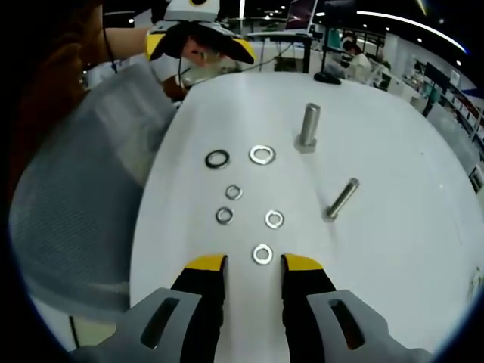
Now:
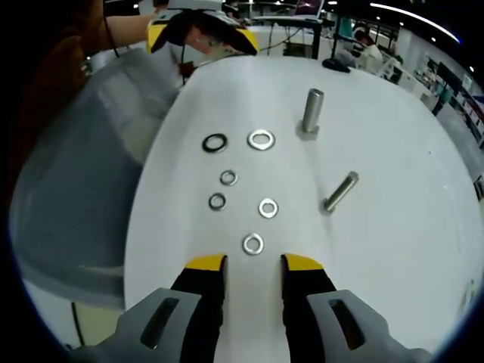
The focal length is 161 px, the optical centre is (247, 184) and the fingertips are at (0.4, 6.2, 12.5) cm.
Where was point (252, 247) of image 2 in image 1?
[262, 257]
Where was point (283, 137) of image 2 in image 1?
[283, 151]
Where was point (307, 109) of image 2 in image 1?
[305, 123]
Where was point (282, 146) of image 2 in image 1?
[282, 159]
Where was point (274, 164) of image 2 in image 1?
[276, 177]
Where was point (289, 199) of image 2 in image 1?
[293, 208]
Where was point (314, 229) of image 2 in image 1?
[318, 236]
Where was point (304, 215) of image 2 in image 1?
[308, 224]
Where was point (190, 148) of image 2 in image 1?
[192, 165]
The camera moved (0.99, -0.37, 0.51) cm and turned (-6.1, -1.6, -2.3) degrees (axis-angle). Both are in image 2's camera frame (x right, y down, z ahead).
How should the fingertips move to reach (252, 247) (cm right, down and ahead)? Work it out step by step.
Match in image 1: (262, 257)
Lens distortion: small
Corrected for the turn = (262, 257) rotated by (6.1, 1.6, 2.3) degrees = (263, 238)
Disparity in x = 263 - 252 = 11 px
Pixels from centre = 263 - 247 = 16 px
Depth = (focal length · move right - pixels from centre · move ahead) / disparity = (161 · 0.99 - 16 · 0.51) / 11 = (159.39 - 8.16) / 11 = 151.23 / 11 = 13.7 cm
Right of the camera ≈ 0.5 cm
Down from the camera ≈ 5.7 cm
Offset = (right, down, depth) - fingertips = (0.5, 5.7, 13.7) - (0.4, 6.2, 12.5) = (0.1, -0.5, 1.2) cm
Between the fingers? maybe
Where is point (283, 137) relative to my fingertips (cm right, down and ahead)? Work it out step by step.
Match in image 1: (283, 151)
Lens distortion: small
Corrected for the turn = (283, 151) rotated by (6.1, 1.6, 2.3) degrees = (291, 134)
Disparity in x = 291 - 283 = 8 px, too small to triangulate
Estimated depth ≈ 19.8 cm
Right of the camera ≈ 4.7 cm
Down from the camera ≈ -6.1 cm
Offset = (right, down, depth) - fingertips = (4.7, -6.1, 19.8) - (0.4, 6.2, 12.5) = (4.3, -12.3, 7.3) cm
Between the fingers? no
